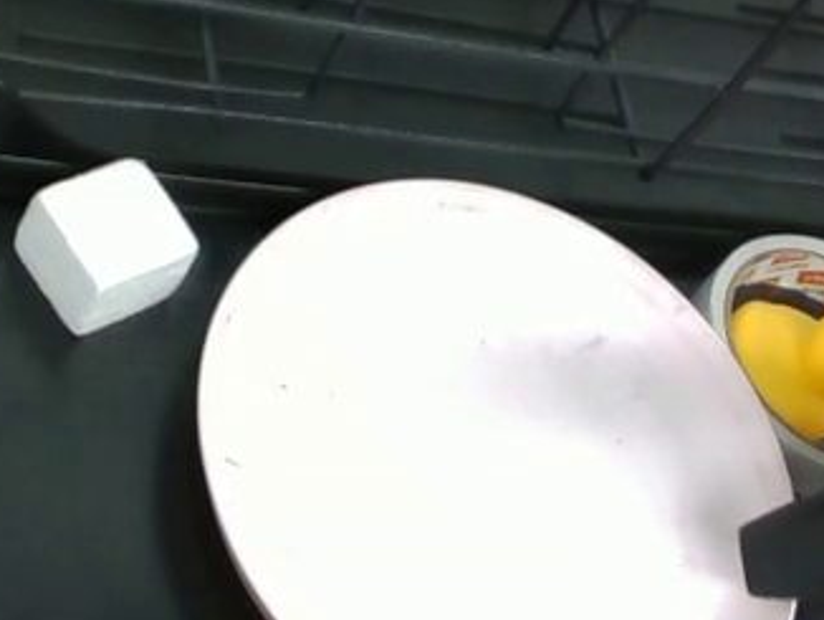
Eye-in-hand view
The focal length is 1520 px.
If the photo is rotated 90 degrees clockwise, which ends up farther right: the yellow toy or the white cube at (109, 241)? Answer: The white cube
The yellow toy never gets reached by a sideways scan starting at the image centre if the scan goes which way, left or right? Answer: Left
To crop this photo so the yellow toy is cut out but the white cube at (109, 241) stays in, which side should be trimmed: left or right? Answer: Right
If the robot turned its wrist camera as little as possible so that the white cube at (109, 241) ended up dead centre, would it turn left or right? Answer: Left
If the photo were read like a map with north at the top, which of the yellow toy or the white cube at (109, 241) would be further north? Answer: The white cube
